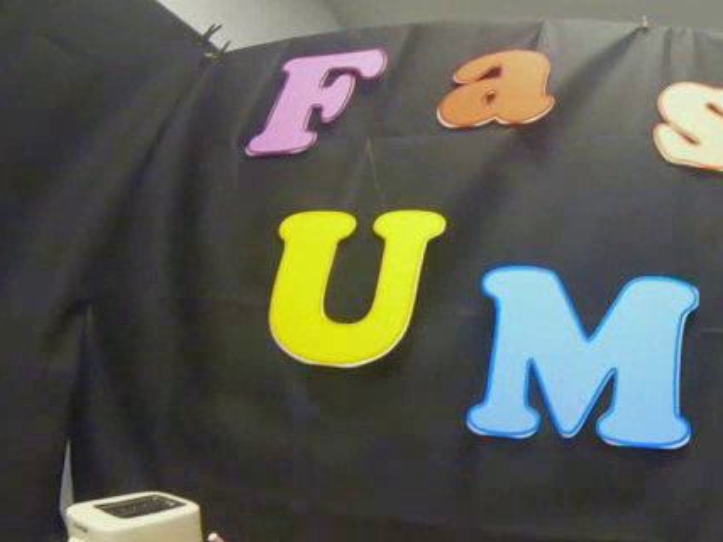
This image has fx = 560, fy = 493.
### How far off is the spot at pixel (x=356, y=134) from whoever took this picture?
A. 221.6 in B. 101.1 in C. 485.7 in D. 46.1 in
D.

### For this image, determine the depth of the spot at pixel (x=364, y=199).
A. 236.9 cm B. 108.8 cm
B.

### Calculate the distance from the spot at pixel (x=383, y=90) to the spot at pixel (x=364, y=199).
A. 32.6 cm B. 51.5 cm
A.

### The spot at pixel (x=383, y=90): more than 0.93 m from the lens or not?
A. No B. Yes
B.

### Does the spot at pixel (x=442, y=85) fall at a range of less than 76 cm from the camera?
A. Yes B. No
B.

